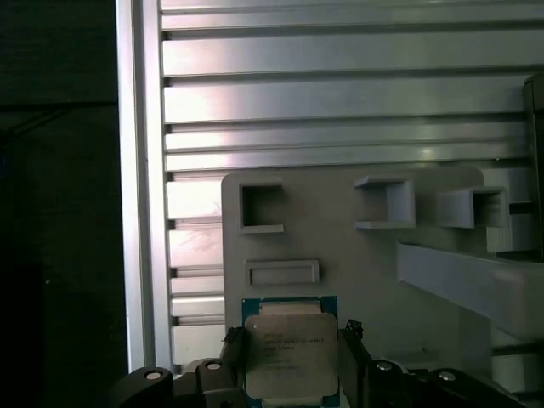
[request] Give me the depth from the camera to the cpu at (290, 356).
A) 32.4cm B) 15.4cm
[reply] B
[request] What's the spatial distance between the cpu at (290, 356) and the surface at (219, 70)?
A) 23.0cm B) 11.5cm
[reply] A
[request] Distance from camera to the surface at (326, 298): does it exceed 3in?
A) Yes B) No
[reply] A
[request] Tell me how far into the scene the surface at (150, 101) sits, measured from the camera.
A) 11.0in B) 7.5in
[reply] A
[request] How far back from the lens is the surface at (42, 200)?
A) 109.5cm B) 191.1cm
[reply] A
